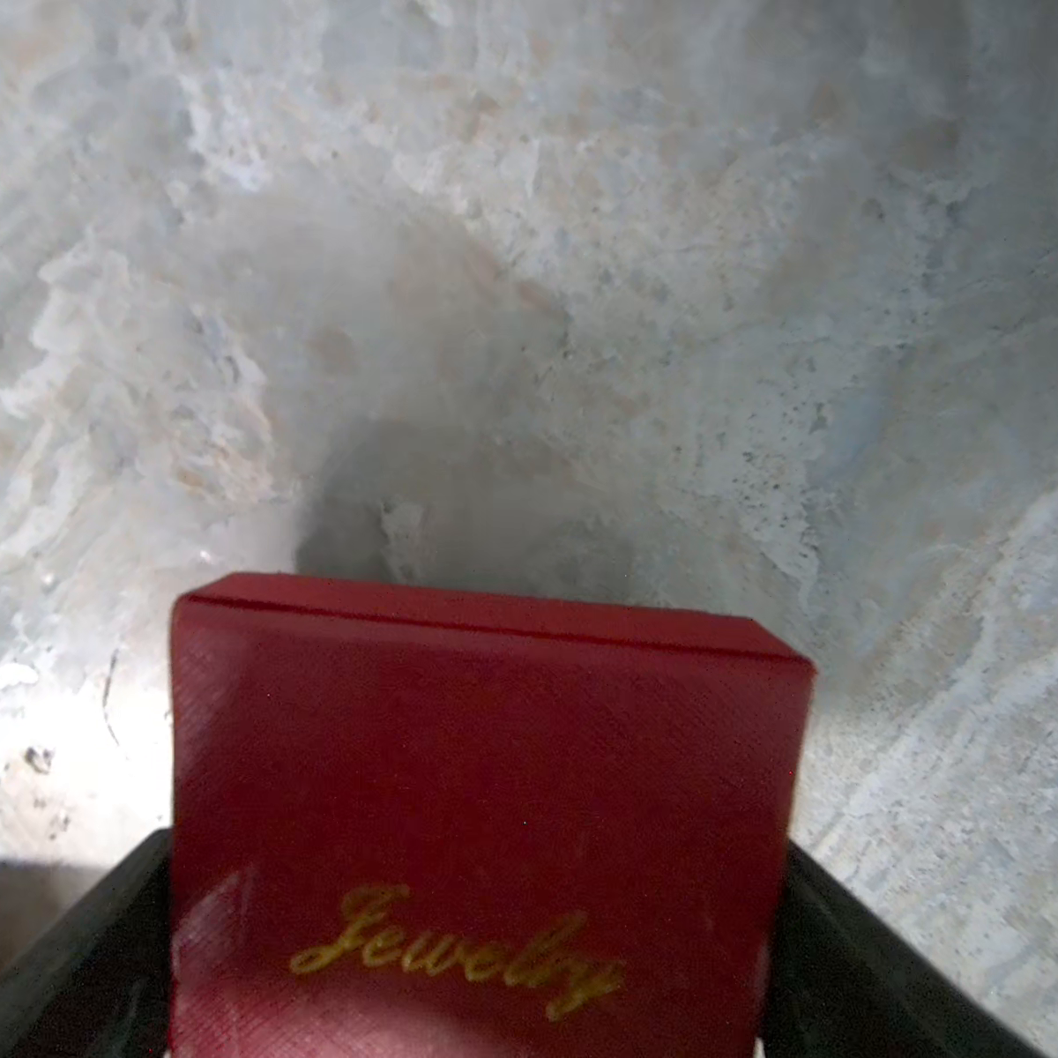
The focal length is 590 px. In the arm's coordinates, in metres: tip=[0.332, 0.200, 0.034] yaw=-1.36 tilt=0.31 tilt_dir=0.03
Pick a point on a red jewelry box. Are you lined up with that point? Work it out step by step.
Red jewelry box: at (488, 778)
Spot straight below the gripper: (455, 862)
Gap right in the image ≈ 0.003 m
Gap up in the image ≈ 0.023 m
Image right, in the arm's axes = (cos(yaw), sin(yaw)) = (cos(-1.36), sin(-1.36)) = (0.209, -0.978)
Image up, in the arm's axes = (-sin(yaw), cos(yaw)) = (0.978, 0.209)
Move = gap right × image right + gap up × image up = 0.003 × (0.209, -0.978) + 0.023 × (0.978, 0.209) = (0.023, 0.002) m
Target = tip + move = (0.332, 0.200) + (0.023, 0.002) = (0.355, 0.202) m
Length of the move = √(0.023² + 0.002²) = 0.023 m
Lined up (within 0.02 m)? 0.023 ≥ 0.02, so no
